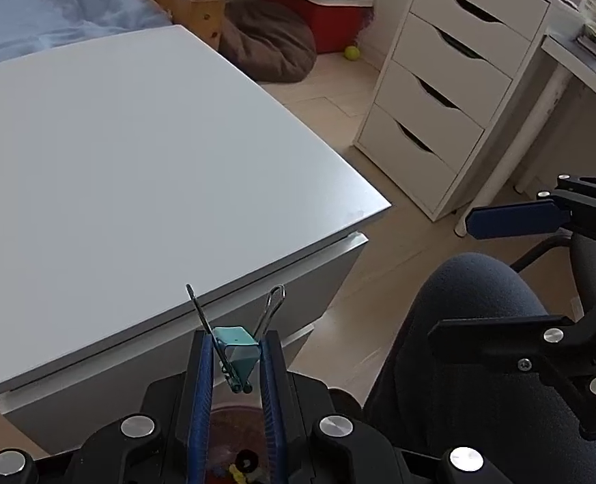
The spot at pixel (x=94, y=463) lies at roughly 6.2 centimetres from the camera.
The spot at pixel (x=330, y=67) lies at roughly 160.5 centimetres from the camera.
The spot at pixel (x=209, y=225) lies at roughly 29.3 centimetres from the camera.
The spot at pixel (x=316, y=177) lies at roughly 35.7 centimetres from the camera.
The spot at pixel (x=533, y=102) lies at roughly 87.5 centimetres from the camera.
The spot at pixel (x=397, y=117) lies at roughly 110.7 centimetres from the camera.
